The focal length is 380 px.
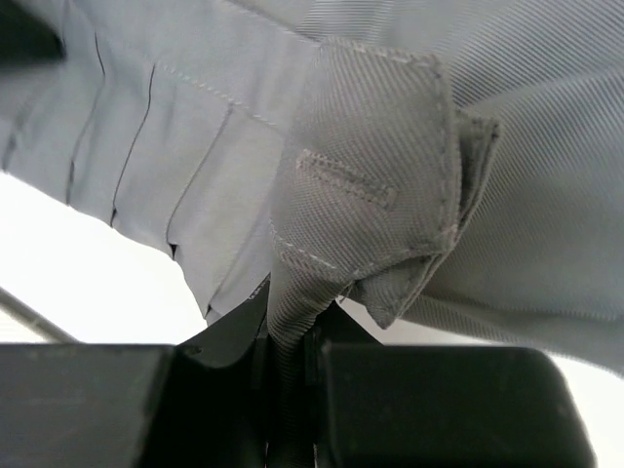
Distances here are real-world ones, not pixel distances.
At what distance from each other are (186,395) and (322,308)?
5.0cm

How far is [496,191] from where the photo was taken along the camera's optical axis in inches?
6.11

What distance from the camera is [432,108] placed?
6.7cm

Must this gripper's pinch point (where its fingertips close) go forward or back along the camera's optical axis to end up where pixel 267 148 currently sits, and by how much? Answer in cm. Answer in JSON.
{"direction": "forward", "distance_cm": 5.5}

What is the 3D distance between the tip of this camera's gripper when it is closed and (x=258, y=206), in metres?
0.078

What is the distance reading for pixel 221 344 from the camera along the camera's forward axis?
7.7cm

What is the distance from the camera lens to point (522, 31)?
0.438 feet

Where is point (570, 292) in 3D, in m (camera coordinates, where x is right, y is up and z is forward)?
(0.108, -0.022, 0.158)

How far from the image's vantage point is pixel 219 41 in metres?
0.188

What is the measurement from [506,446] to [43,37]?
29.4cm

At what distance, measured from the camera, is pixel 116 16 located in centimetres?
20.6

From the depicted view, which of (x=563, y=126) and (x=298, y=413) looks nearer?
(x=298, y=413)

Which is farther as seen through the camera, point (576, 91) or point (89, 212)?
point (89, 212)

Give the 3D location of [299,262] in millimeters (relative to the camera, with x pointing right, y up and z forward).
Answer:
(-3, -5, 81)

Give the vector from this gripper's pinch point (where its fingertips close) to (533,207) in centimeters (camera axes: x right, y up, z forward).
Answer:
(9.5, 3.0, 0.3)

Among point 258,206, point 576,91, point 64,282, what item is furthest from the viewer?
point 64,282

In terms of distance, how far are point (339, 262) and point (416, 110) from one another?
3.3 centimetres

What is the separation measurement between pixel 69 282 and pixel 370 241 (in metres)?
0.351

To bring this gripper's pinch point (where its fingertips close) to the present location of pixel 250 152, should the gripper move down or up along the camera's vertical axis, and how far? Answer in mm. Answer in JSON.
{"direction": "up", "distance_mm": 64}

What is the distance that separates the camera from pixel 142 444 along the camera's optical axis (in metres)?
0.031

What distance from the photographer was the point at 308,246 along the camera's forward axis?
79 millimetres

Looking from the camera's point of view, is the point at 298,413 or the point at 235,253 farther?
the point at 235,253

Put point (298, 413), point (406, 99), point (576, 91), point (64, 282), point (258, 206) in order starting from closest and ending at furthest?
point (406, 99)
point (298, 413)
point (576, 91)
point (258, 206)
point (64, 282)

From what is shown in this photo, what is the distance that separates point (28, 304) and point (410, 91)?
1.460 feet

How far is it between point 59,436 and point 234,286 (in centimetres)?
21.4

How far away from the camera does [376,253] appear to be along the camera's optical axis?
0.078 meters

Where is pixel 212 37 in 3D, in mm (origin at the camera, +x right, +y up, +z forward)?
(-50, 101, 189)
